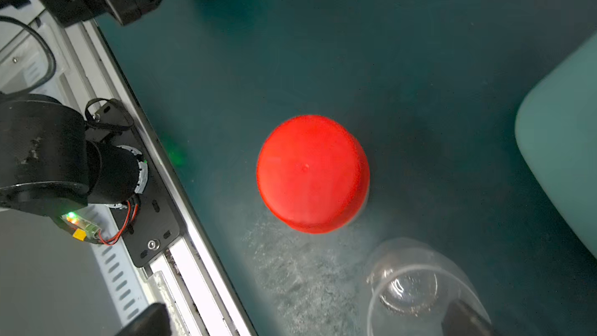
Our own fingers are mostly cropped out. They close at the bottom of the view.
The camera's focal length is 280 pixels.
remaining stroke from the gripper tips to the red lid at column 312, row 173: 8.5 cm
